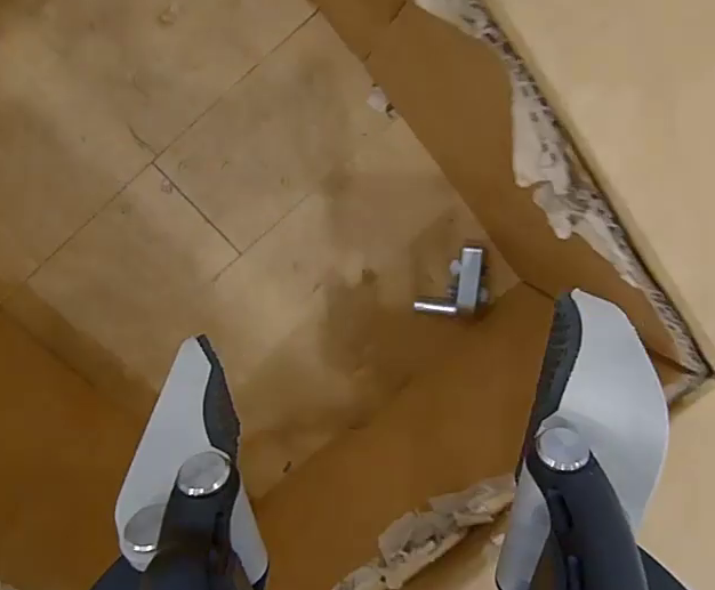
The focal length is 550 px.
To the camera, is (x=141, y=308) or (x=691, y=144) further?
(x=141, y=308)

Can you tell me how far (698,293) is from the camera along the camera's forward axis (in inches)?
6.15

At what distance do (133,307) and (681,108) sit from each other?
289mm

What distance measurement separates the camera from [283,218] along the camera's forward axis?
322 millimetres

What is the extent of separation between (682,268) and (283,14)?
0.242m

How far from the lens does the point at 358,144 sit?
315 mm

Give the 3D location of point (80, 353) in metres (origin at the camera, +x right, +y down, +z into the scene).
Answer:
(-0.157, 0.034, 0.331)

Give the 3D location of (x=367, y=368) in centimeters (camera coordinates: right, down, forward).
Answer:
(0.3, 4.7, 34.6)

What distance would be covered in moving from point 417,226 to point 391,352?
0.261 feet

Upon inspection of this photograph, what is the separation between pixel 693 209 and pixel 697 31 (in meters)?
0.049

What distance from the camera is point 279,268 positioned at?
328 millimetres

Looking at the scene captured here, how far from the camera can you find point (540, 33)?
0.139 metres

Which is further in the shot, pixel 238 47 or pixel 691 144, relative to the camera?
pixel 238 47

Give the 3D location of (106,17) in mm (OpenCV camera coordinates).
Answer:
(-126, -138, 294)

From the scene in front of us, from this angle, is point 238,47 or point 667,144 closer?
point 667,144

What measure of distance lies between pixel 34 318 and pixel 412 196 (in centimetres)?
21.8

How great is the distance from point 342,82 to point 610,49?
0.190m

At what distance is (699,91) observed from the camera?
143 mm

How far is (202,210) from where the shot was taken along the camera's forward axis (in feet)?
1.043

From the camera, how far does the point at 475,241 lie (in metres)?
0.330

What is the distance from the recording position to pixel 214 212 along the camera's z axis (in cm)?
31.9
